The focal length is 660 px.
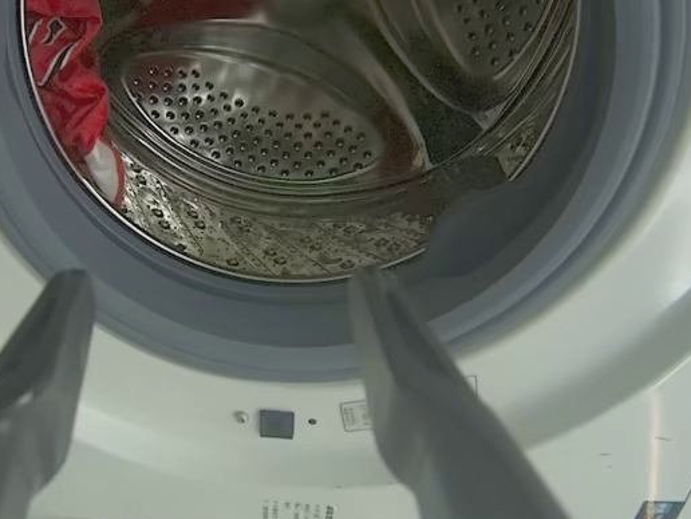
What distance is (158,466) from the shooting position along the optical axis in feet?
1.339

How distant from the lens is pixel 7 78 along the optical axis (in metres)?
0.325

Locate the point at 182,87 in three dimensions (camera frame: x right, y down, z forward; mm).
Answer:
(-177, -187, 698)

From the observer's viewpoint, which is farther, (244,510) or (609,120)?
(244,510)

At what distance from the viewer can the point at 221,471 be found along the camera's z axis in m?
0.417

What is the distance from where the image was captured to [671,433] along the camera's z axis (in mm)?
396

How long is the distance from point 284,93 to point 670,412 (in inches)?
18.87

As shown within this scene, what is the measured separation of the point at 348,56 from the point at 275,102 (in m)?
0.092

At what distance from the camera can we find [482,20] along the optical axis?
0.650 metres

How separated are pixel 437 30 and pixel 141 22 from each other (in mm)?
299

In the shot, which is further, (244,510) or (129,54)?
(129,54)

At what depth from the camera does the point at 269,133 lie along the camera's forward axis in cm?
73.7

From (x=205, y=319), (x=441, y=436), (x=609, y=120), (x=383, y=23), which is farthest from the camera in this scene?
(x=383, y=23)

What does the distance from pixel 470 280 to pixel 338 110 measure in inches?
15.54

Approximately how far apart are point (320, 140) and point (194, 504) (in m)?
0.440

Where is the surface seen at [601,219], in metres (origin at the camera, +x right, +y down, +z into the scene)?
(0.122, -0.019, 0.342)

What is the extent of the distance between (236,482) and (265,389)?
67 millimetres

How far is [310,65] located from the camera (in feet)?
2.266

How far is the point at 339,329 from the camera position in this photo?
0.394 metres

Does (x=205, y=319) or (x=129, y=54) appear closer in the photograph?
(x=205, y=319)

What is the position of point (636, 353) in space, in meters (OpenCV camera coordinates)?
(0.151, 0.049, 0.374)

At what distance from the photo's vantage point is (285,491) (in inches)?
16.51

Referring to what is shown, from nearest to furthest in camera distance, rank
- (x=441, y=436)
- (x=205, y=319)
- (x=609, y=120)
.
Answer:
(x=441, y=436)
(x=609, y=120)
(x=205, y=319)
